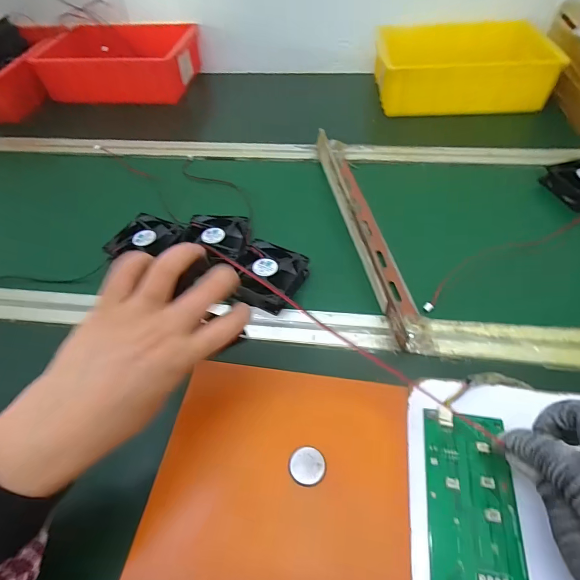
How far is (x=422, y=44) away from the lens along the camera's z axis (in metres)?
0.70

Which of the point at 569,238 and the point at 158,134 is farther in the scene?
the point at 158,134

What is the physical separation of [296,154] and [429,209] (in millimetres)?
231

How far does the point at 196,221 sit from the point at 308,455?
325mm

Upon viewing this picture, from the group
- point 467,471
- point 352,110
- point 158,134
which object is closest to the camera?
point 467,471

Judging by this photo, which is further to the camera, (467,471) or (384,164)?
(384,164)

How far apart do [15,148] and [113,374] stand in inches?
25.50

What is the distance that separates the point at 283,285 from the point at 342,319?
0.257 ft

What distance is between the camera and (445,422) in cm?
31.2

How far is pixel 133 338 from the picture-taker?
22.5 cm

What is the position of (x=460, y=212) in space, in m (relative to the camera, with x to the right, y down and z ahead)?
(0.251, -0.114, 0.537)

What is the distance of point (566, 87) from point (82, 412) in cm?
82.1

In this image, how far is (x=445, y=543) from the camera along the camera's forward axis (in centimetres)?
26.6

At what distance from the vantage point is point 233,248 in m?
0.46

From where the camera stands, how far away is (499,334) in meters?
0.39

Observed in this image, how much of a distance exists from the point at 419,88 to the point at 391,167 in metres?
0.17

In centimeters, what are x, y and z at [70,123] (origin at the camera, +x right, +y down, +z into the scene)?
(-46.7, -35.2, 77.7)

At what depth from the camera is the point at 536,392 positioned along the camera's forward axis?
0.33 meters

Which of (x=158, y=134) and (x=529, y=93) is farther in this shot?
(x=158, y=134)

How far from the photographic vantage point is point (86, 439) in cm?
20.4

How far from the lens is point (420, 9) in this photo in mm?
785

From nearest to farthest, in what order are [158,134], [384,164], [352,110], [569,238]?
[569,238] < [384,164] < [352,110] < [158,134]

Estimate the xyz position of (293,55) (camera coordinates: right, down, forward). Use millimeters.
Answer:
(7, -543, 849)
